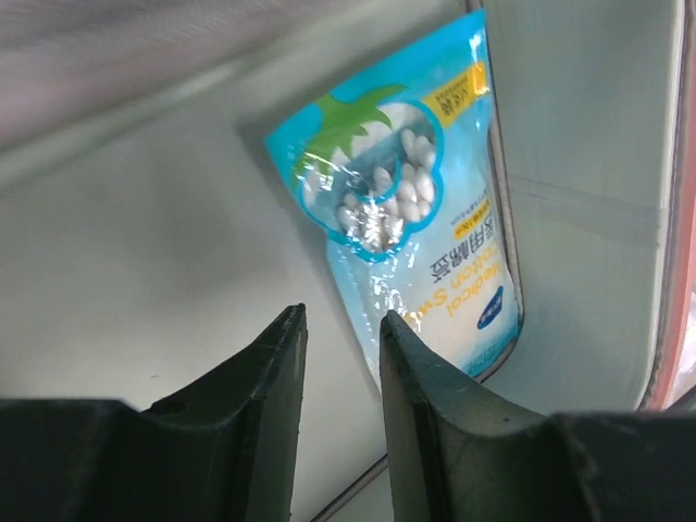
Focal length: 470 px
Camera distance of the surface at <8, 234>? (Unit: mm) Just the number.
120
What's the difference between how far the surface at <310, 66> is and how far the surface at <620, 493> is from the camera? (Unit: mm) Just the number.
119
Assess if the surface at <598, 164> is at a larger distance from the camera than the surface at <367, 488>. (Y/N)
N.
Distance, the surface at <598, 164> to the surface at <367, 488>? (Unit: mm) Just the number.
184
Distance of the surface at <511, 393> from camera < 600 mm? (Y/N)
Y.
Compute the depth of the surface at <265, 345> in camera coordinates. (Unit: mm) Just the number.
109
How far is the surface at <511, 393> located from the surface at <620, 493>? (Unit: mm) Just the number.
240
